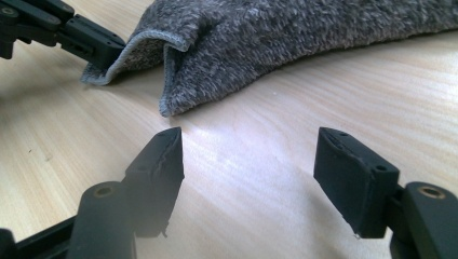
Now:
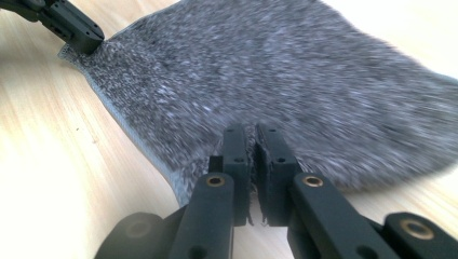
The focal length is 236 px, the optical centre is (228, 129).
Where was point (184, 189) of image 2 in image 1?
hidden
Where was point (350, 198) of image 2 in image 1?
hidden
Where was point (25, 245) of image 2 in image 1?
out of view
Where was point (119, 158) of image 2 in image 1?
[73, 168]
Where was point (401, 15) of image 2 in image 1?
out of view
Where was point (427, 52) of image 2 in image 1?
out of view
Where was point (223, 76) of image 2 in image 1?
hidden
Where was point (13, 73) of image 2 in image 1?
out of view
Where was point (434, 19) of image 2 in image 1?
out of view
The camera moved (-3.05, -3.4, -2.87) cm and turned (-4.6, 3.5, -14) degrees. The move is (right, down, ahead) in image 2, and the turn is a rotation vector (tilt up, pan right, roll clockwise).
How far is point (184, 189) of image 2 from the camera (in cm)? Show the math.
Match in image 1: hidden, so can't triangulate
Depth by eye ≈ 14.4 cm
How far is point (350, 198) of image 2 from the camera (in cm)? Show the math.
Match in image 1: hidden, so can't triangulate
Depth by eye ≈ 16.1 cm
